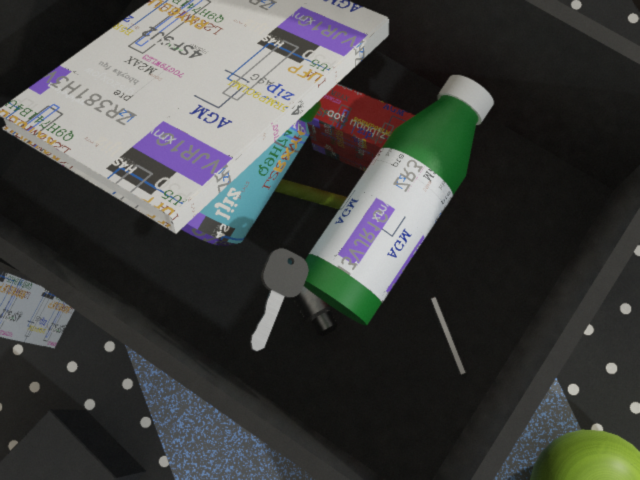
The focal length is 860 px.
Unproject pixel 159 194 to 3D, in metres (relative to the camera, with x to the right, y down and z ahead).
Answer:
(-0.074, -0.021, 0.396)

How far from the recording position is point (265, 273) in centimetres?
45.1

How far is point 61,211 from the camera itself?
601 mm

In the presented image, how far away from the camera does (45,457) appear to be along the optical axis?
1.655 feet

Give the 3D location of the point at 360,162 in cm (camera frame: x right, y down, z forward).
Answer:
(2.7, -5.2, 57.4)

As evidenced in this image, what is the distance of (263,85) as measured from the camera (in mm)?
442

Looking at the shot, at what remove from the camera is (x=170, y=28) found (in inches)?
18.66

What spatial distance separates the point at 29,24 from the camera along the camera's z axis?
53.9 cm

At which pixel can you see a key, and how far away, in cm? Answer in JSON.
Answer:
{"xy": [280, 287], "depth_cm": 45.3}

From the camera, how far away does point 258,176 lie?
1.609ft

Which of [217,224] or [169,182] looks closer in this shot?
[169,182]

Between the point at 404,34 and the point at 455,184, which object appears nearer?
the point at 455,184

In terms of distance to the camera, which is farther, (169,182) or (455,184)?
(455,184)

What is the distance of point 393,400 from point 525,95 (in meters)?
0.211

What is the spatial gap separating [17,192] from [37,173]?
0.019 m

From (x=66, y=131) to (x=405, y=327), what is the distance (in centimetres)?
25.7

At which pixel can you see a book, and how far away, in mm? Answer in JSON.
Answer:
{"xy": [190, 95], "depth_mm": 438}

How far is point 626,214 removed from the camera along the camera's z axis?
43.6 centimetres

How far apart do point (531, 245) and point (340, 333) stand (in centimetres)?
14.1
